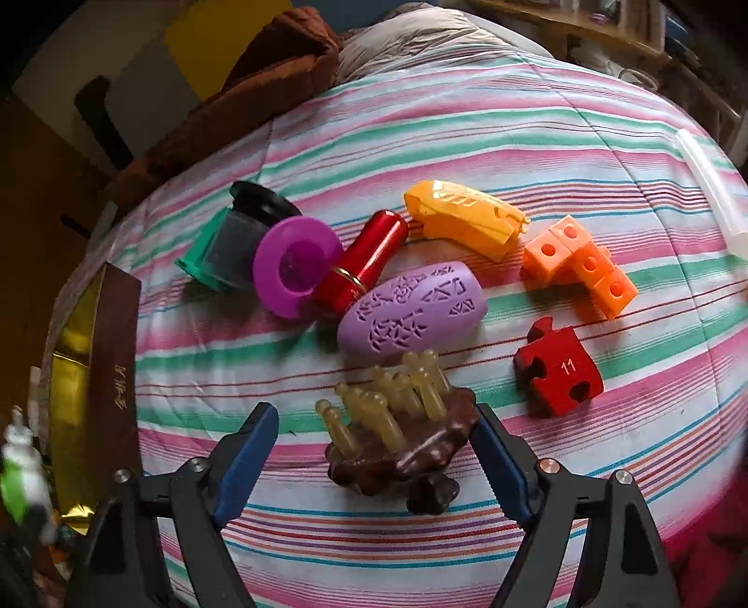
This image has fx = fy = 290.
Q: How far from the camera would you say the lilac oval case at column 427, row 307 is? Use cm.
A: 12.6 centimeters
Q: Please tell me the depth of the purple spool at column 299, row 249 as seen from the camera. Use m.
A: 0.155 meters
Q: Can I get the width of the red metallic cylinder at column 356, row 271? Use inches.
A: 0.9 inches
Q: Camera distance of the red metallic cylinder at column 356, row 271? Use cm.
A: 14.7 centimeters
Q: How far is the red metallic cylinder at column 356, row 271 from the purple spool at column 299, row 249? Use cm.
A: 3.7 centimeters
